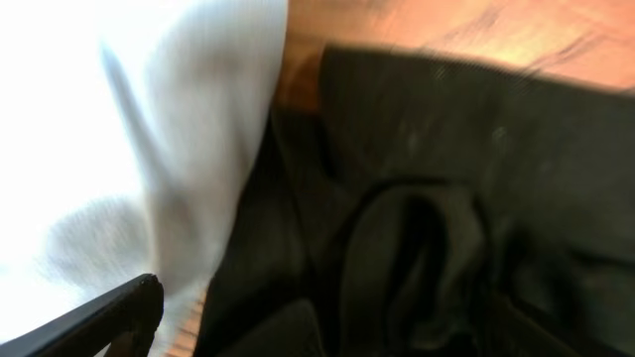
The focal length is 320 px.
(1) In the gripper frame, what is the left/right and up/down move toward the black fabric seen at x=517, y=139? (Unit: metres)
Solution: right 0.066m, up 0.038m
(2) What's the remaining forward stroke to the black fabric seen at x=517, y=139? (Unit: metres)
Solution: about 0.029m
